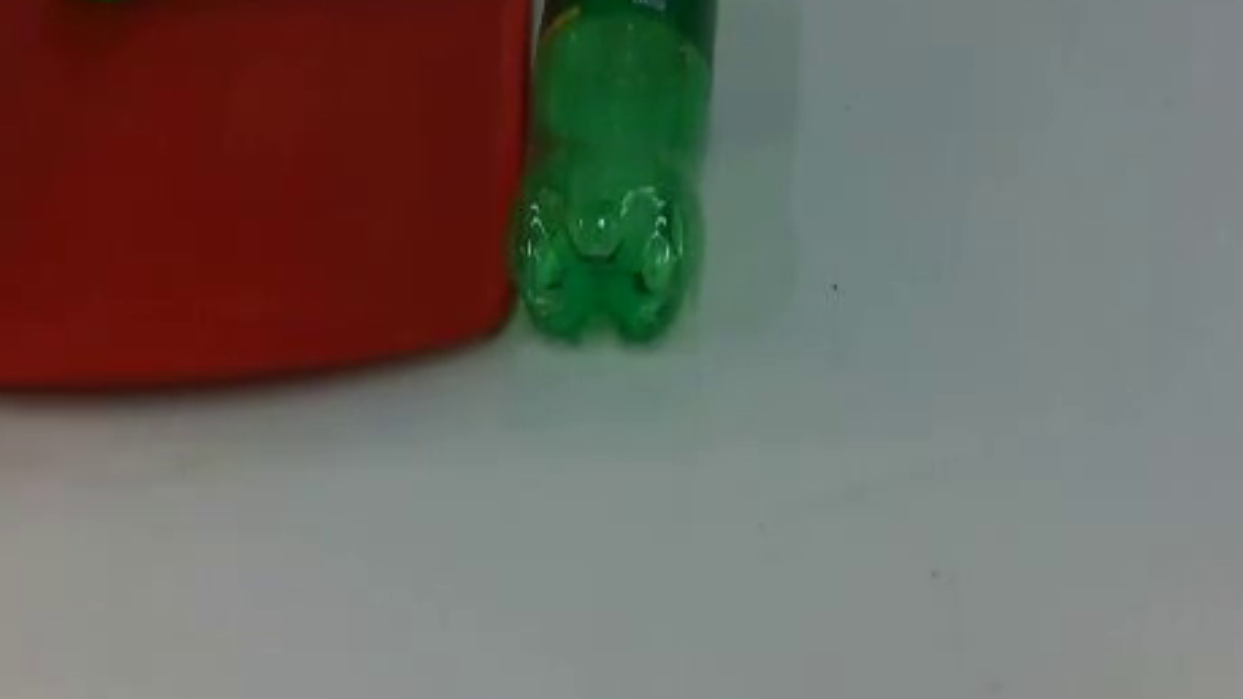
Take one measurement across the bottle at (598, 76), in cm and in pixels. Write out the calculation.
Real size ~ 5.6 cm
Edges: (537, 72), (710, 84)
Size in the image = sqrt((710 - 537)**2 + (84 - 72)**2) = 173 px
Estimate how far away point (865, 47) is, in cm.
60.2
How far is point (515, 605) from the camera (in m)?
0.46
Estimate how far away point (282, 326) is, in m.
0.53
